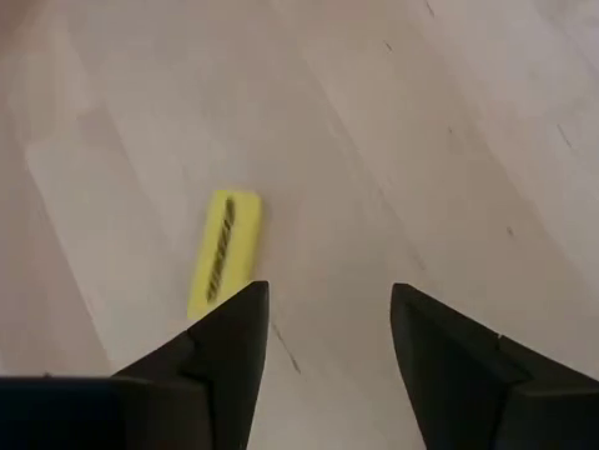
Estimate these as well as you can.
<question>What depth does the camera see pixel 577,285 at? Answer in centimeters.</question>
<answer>15.8 cm.</answer>
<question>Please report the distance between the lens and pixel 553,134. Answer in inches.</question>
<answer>6.6 in.</answer>
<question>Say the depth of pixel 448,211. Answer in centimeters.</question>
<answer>16.8 cm.</answer>
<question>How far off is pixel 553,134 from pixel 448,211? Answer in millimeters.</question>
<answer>54 mm.</answer>
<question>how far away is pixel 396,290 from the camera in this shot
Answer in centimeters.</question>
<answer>10.4 cm.</answer>
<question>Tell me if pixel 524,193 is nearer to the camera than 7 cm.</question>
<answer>Nope.</answer>
